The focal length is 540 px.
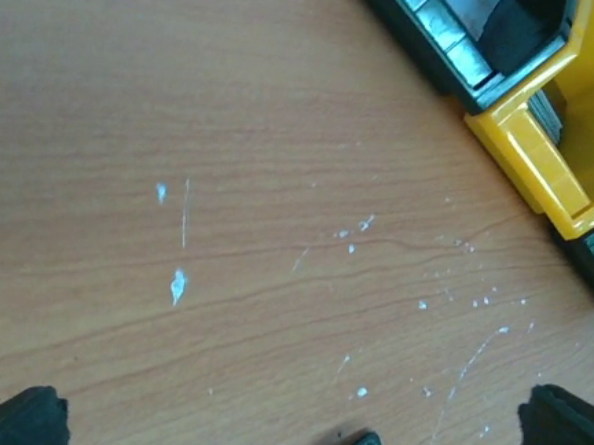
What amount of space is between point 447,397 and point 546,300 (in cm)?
14.2

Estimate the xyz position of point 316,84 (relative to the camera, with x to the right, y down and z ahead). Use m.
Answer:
(0.011, -0.075, 0.292)

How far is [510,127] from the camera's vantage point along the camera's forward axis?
1.125 feet

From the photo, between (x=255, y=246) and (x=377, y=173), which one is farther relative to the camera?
(x=377, y=173)

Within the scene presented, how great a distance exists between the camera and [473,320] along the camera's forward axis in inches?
13.15

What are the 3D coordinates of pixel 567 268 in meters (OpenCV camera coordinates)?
(0.213, 0.036, 0.428)

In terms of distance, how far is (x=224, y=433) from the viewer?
0.21 metres

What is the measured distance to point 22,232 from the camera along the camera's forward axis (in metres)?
0.18

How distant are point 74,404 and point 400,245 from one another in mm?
190

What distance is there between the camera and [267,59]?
0.894ft

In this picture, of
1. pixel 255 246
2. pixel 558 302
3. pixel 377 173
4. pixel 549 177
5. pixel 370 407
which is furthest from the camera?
pixel 558 302

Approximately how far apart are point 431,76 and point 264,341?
0.713 feet

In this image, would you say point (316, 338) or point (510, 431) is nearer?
point (316, 338)

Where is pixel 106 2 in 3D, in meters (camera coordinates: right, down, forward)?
(-0.080, -0.092, 0.221)

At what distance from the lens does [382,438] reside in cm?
26.5

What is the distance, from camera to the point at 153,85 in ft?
0.74

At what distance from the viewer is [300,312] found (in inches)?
9.83

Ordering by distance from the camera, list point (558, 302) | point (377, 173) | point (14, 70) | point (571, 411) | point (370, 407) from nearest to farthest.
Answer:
1. point (571, 411)
2. point (14, 70)
3. point (370, 407)
4. point (377, 173)
5. point (558, 302)

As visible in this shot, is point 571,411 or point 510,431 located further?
point 510,431

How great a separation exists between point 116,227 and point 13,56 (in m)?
0.07

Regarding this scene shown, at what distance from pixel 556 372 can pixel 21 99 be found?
37.3cm

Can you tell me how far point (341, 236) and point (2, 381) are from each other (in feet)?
0.55

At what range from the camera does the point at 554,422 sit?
83 millimetres
